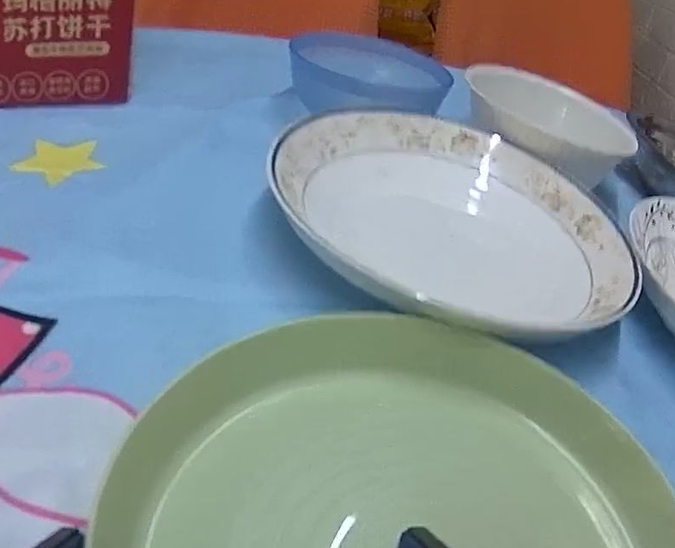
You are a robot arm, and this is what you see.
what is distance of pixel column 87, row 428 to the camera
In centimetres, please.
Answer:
Approx. 18 centimetres.
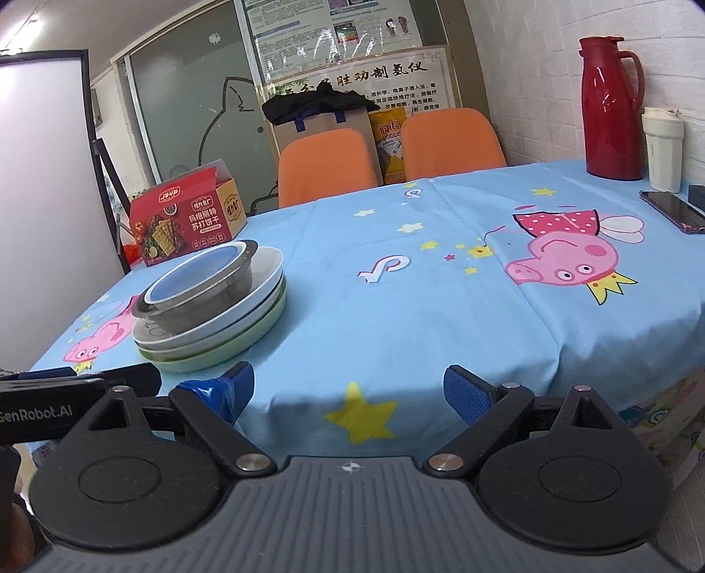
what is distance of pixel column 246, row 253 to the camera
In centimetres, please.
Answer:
Approx. 29 centimetres.
